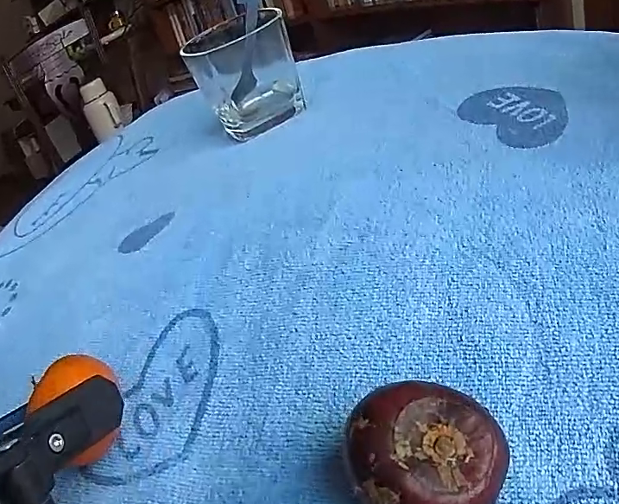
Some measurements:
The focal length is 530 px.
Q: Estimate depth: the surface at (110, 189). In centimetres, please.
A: The camera is 38.1 cm from the surface at (110, 189).
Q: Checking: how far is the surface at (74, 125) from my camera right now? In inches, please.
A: The camera is 77.4 in from the surface at (74, 125).
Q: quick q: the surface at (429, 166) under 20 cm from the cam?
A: no
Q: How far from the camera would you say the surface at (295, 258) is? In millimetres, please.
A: The surface at (295, 258) sits about 228 mm away.
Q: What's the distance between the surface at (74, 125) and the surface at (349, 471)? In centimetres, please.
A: Looks like 216.5 cm.
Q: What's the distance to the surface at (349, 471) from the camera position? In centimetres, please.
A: That's 12.2 cm.
